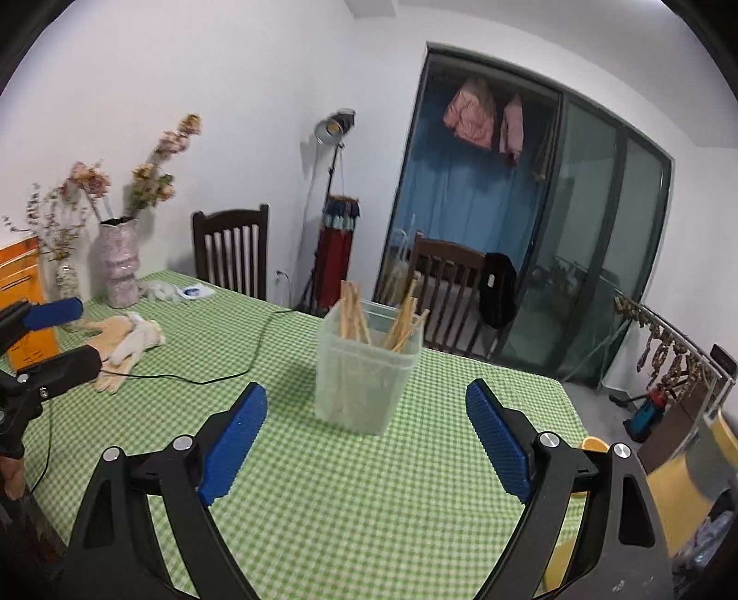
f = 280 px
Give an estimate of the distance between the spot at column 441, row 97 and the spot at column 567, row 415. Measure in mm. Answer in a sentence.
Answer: The spot at column 567, row 415 lies at a distance from the spot at column 441, row 97 of about 2902 millimeters.
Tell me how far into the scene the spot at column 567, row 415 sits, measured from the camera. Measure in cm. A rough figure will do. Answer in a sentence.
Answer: The spot at column 567, row 415 lies at roughly 53 centimeters from the camera.
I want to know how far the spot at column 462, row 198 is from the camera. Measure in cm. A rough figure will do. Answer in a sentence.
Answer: The spot at column 462, row 198 is at a depth of 281 centimeters.
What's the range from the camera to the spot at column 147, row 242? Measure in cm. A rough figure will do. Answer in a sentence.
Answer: The range from the camera to the spot at column 147, row 242 is 74 centimeters.
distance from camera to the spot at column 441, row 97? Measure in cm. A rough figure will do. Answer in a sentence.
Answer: The distance between the lens and the spot at column 441, row 97 is 221 centimeters.
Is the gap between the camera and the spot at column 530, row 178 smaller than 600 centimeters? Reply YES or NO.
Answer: YES
